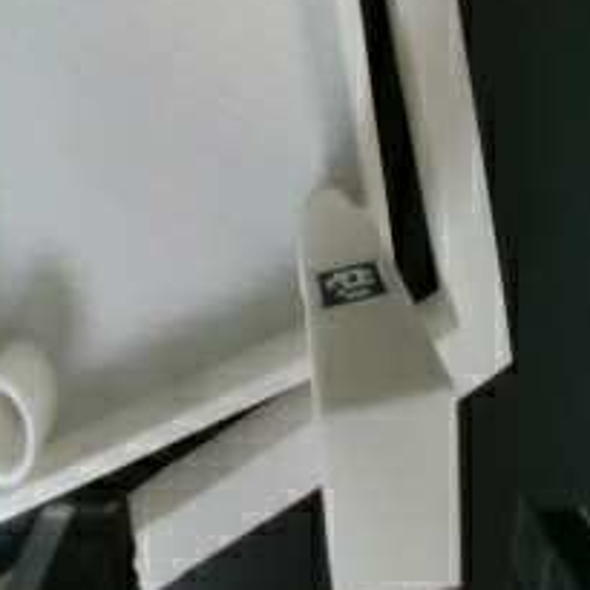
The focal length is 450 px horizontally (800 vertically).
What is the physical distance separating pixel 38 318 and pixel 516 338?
24.5 cm

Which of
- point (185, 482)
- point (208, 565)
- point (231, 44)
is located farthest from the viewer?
point (208, 565)

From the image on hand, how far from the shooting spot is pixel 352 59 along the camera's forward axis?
21.1 cm

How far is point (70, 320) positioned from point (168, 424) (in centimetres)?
6.2

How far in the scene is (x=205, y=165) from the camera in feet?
0.713

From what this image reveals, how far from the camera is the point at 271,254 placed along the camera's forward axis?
8.94 inches

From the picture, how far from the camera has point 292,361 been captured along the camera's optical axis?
21.4 cm

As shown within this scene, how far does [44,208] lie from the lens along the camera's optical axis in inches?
8.59

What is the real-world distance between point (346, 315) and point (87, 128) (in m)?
0.146

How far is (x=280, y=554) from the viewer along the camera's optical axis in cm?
26.0

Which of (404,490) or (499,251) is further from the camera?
(499,251)

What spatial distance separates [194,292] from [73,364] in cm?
6.6

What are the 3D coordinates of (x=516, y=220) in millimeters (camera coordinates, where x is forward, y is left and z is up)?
(229, -111, 21)

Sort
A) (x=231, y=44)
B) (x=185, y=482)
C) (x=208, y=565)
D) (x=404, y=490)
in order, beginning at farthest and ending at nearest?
1. (x=208, y=565)
2. (x=185, y=482)
3. (x=231, y=44)
4. (x=404, y=490)

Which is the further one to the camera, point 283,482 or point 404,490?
point 283,482

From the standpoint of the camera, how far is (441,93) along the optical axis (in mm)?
191

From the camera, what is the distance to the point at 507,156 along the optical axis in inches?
8.76

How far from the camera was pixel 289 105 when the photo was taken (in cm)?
21.4

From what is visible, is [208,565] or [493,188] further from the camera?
[208,565]

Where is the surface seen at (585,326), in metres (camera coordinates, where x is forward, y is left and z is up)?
(0.241, -0.153, -0.009)

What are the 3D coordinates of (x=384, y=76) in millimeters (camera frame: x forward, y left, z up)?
(213, -42, 58)

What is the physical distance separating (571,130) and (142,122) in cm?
20.5

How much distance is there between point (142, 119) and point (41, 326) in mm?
80
